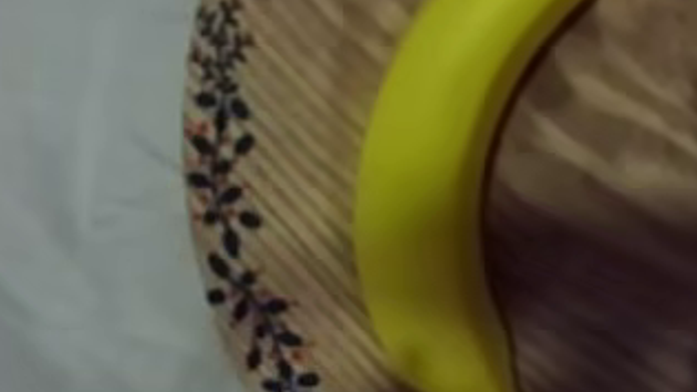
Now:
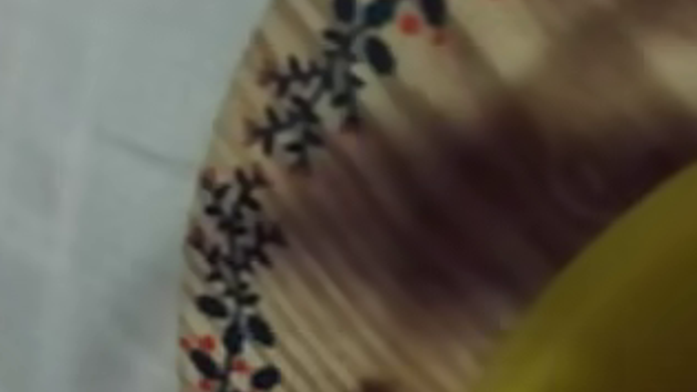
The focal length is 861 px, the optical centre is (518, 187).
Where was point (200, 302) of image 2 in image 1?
[197, 98]
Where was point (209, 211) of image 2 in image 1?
[203, 33]
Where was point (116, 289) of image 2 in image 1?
[136, 116]
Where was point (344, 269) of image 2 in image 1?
[293, 53]
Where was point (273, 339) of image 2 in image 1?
[248, 113]
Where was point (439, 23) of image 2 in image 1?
out of view
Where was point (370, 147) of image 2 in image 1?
out of view
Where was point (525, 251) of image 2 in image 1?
[407, 19]
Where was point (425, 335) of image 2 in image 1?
[349, 89]
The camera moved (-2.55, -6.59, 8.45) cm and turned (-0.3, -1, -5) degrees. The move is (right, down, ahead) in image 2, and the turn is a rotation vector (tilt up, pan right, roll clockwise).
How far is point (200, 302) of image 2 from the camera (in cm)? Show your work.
In image 1: (197, 98)
Lens distortion: too large to triangulate
Estimated depth ≈ 18.6 cm
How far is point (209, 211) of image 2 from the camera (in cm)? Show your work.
In image 1: (203, 33)
Lens distortion: too large to triangulate
Estimated depth ≈ 18.2 cm
